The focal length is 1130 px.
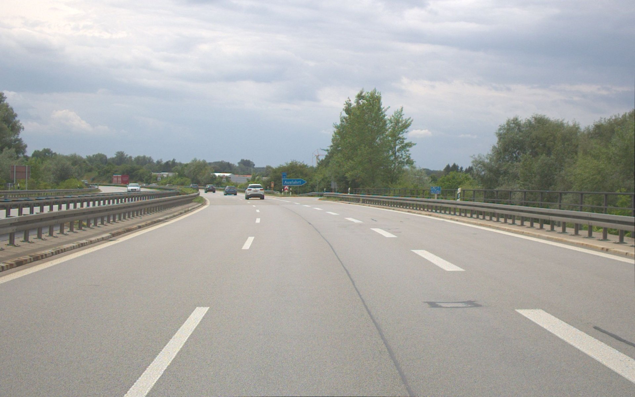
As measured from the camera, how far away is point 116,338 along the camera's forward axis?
437 inches

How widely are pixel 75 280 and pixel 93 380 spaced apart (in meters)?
9.20

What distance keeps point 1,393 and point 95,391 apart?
69 centimetres

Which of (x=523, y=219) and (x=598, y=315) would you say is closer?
(x=598, y=315)

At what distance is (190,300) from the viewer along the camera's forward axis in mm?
14697

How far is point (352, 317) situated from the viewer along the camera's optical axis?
42.1ft

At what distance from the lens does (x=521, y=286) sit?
16323 mm

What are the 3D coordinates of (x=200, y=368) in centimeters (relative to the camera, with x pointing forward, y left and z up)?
(941, 96, -143)

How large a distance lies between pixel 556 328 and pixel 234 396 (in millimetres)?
4725

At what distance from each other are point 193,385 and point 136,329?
11.2 ft

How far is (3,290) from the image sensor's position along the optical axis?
16195mm

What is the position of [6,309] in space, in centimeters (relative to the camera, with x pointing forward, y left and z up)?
(1375, 375, -138)

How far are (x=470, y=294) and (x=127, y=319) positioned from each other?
497cm

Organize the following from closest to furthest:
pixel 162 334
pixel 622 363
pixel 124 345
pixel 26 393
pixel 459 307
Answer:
pixel 26 393 < pixel 622 363 < pixel 124 345 < pixel 162 334 < pixel 459 307

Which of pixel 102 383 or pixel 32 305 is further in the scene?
pixel 32 305

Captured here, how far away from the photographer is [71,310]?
1370 centimetres

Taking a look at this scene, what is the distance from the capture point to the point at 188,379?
29.4ft

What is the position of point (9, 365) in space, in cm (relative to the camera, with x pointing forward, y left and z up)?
(953, 257, -143)

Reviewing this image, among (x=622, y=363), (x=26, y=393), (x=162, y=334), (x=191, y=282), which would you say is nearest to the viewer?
(x=26, y=393)

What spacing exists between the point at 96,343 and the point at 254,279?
286 inches

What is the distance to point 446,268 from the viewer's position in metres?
19.7

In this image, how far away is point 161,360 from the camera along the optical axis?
974cm

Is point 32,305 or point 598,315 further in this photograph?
point 32,305
